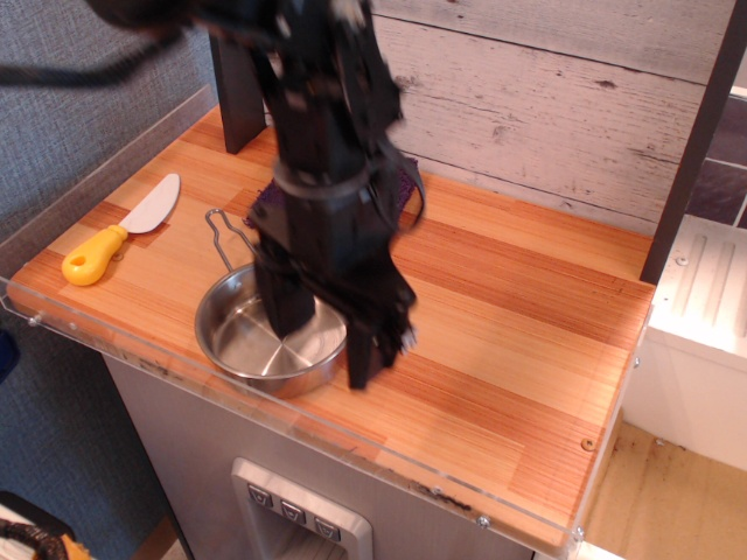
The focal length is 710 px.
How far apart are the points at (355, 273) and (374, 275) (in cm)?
0.8
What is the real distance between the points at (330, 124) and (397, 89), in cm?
3.6
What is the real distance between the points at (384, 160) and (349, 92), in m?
0.053
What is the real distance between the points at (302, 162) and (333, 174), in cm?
1.4
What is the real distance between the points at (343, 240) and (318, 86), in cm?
6.7
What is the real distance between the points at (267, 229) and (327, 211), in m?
0.056
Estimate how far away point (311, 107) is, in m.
0.263
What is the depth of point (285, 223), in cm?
33.8
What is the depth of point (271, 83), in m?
0.279
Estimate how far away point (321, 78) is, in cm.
27.7
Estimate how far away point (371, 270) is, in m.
0.311
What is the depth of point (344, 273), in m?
0.310
